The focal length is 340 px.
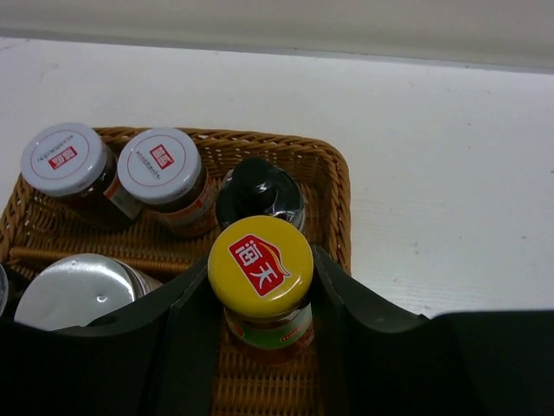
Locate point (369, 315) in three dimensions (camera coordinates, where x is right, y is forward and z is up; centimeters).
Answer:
(2.0, 7.4, -2.3)

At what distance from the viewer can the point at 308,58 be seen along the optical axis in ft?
1.43

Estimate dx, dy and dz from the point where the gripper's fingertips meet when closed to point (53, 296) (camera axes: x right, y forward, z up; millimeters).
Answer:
(-100, 8, -21)

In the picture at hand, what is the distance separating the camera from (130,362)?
5.3 cm

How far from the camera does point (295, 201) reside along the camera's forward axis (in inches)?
8.44

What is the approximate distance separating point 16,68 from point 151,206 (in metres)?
0.36

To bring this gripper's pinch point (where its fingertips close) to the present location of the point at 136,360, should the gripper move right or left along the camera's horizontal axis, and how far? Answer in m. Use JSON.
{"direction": "left", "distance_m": 0.018}

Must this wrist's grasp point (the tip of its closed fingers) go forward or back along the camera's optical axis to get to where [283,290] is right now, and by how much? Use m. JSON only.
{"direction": "back", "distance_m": 0.049}

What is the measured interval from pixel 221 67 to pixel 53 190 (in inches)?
10.55

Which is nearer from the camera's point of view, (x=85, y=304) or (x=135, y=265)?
(x=85, y=304)

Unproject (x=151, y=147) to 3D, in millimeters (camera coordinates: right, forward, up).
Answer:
(-97, 259, 48)

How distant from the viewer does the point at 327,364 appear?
80 mm

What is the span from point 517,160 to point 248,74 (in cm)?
32.5

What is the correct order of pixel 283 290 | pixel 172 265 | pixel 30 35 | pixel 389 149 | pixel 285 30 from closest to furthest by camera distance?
1. pixel 283 290
2. pixel 172 265
3. pixel 389 149
4. pixel 285 30
5. pixel 30 35

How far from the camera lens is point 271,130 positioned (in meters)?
0.39

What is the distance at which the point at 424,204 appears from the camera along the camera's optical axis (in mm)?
345

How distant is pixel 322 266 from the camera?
114mm

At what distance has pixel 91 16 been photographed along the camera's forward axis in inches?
18.52

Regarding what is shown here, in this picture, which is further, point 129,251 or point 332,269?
point 129,251

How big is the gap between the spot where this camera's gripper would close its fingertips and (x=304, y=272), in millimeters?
46

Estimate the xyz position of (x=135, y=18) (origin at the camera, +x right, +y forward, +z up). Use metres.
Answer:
(-0.197, 0.465, 0.265)

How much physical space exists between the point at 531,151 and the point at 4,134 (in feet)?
1.98

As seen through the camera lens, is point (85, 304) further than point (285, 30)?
No

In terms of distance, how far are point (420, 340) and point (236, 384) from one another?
27.5 centimetres

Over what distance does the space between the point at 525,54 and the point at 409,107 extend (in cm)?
18.1

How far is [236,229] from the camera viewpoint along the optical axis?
4.49 inches

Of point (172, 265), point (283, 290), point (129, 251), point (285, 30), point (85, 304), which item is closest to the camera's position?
point (283, 290)
